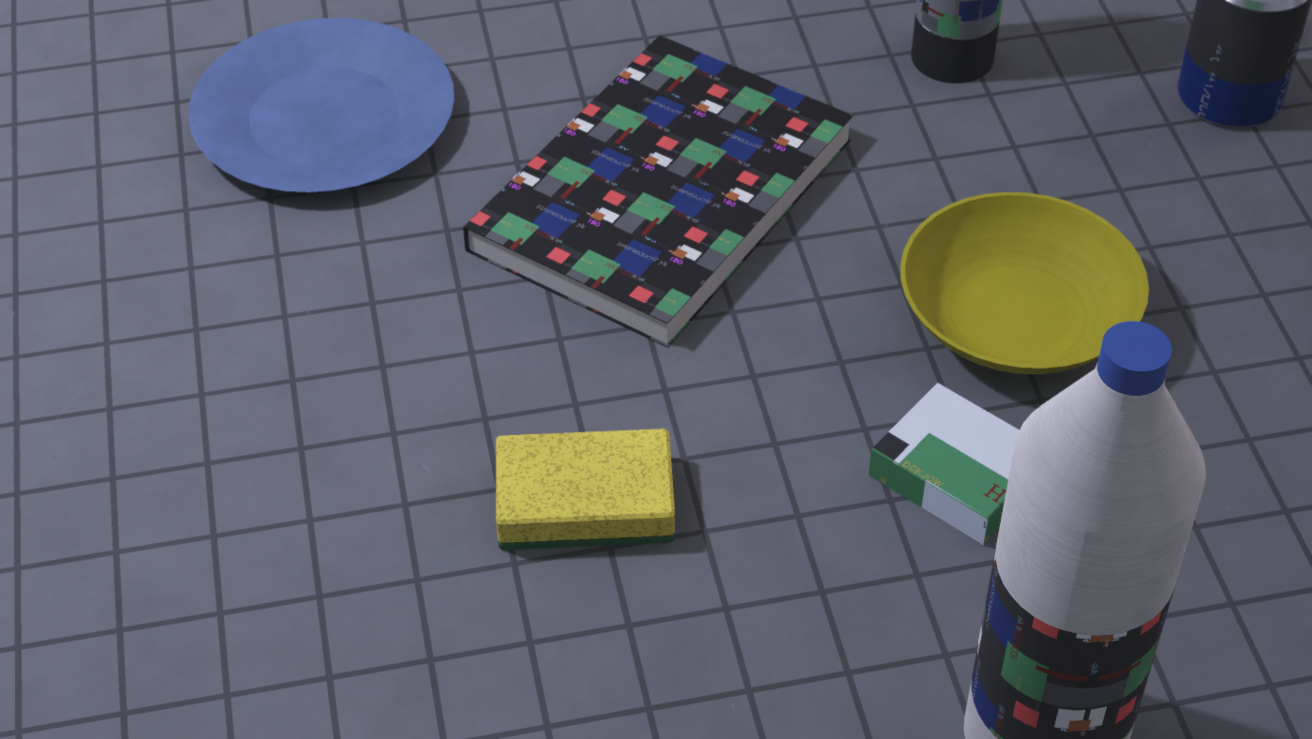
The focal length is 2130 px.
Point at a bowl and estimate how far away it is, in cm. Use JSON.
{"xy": [1021, 280], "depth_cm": 138.5}
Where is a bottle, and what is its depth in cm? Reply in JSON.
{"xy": [1087, 550], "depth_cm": 97.0}
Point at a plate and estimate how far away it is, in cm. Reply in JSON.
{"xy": [320, 104], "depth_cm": 150.6}
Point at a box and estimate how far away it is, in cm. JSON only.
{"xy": [949, 461], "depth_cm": 125.5}
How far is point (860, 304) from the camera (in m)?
1.378
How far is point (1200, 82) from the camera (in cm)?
147.3
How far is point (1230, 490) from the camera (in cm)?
127.2
